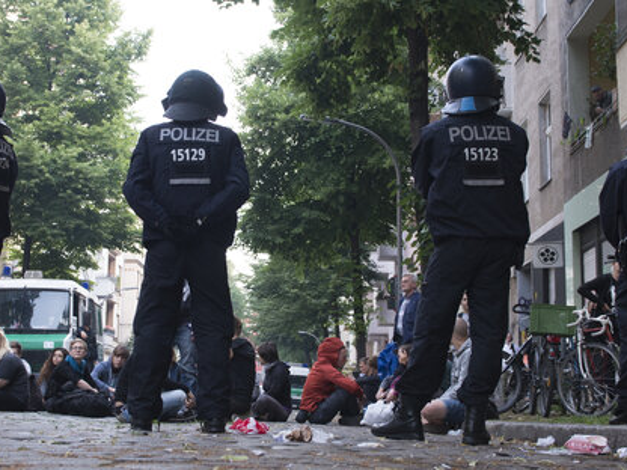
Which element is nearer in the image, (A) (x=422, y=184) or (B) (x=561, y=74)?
(A) (x=422, y=184)

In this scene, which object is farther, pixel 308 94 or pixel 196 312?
pixel 308 94

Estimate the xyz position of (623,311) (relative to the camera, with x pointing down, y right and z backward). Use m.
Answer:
(0.50, 2.05, -7.47)

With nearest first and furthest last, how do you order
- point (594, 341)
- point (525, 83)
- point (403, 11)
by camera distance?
point (594, 341) → point (403, 11) → point (525, 83)

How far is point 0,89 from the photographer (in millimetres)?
7198

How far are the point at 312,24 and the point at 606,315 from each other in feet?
29.5

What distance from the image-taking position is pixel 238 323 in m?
13.6

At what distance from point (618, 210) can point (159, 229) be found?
308 cm

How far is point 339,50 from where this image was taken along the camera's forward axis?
744 inches

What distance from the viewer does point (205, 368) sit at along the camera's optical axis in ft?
21.8

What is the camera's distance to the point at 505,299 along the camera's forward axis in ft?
20.3

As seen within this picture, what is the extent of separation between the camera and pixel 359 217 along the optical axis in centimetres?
3155

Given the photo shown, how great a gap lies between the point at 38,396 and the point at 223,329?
330 inches

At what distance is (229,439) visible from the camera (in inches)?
233

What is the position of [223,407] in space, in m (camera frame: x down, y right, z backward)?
(1.02, -0.53, -6.60)

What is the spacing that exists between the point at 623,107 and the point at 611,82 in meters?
6.44

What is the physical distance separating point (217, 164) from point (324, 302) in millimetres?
36875

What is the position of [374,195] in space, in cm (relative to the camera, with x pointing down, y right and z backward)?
(-112, 171, -3139)

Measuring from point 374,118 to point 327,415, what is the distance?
59.4 feet

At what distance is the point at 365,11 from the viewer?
15752 millimetres

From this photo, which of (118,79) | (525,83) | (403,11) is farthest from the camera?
(118,79)

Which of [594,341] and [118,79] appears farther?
[118,79]

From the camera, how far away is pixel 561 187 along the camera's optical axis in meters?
22.8
